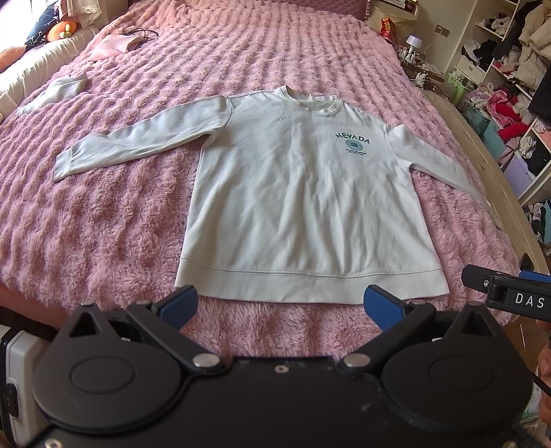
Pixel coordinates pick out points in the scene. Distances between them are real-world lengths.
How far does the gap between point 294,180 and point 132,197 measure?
33.3 cm

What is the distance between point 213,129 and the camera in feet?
1.77

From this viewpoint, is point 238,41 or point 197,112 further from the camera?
point 238,41

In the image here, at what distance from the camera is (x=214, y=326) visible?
326 mm

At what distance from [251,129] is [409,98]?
0.87m

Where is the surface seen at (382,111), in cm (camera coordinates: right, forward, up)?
(36.9, 81.9, 42.2)

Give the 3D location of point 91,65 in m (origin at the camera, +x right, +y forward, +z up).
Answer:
(-0.972, 0.837, 0.824)

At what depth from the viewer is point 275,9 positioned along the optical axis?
4.509 feet

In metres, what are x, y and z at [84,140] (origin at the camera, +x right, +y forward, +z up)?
(-0.564, 0.544, 0.248)

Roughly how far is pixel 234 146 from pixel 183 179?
0.432 feet

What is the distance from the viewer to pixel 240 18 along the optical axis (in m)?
1.28

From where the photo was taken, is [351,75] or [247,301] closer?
[247,301]

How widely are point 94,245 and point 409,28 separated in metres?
2.65

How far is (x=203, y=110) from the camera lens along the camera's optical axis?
62.5cm

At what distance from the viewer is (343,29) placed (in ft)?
4.51

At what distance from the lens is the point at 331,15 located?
4.699 feet

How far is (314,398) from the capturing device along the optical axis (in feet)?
0.16

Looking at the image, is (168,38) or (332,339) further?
(168,38)

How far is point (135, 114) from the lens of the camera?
627mm

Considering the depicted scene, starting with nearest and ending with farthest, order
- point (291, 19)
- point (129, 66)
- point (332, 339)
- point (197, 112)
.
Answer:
point (332, 339) → point (197, 112) → point (129, 66) → point (291, 19)

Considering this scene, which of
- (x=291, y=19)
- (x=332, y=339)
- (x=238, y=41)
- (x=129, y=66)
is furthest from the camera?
(x=291, y=19)

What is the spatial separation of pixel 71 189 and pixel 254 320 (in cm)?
53.5

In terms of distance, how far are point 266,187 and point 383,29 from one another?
204.0cm
